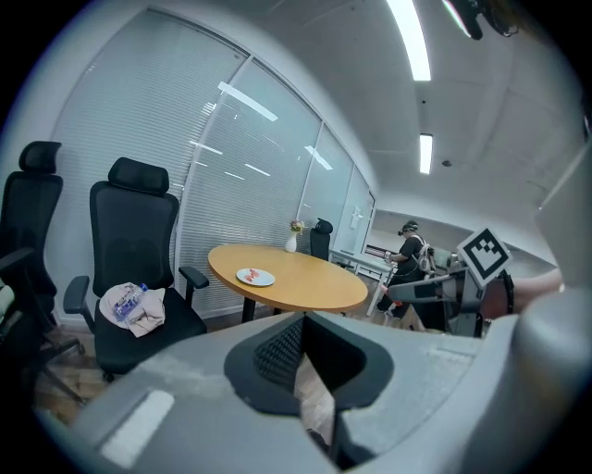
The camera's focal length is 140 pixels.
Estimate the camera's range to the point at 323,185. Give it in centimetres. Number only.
170.8
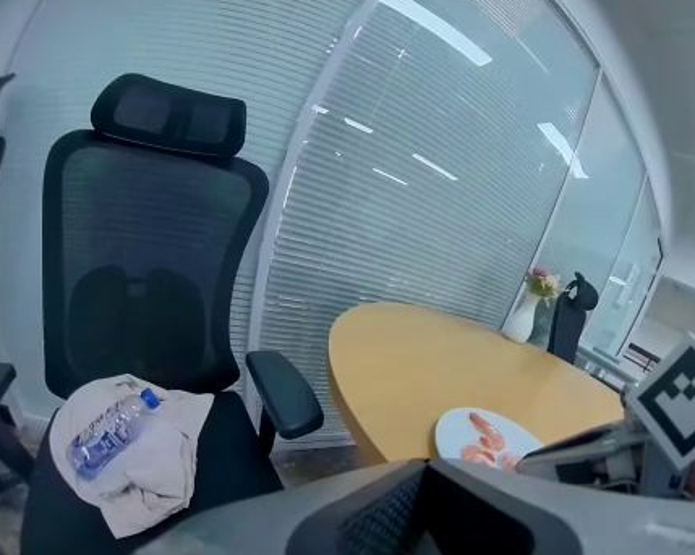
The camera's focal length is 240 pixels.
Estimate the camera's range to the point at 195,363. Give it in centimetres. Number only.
53.9
